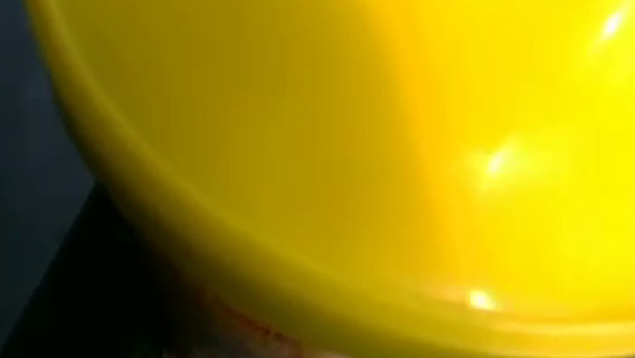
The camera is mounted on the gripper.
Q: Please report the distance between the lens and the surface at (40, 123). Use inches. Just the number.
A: 9.6
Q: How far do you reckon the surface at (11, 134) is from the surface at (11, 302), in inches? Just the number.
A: 2.8
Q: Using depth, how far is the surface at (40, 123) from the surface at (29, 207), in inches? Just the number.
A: 1.5
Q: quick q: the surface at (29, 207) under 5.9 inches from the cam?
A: No
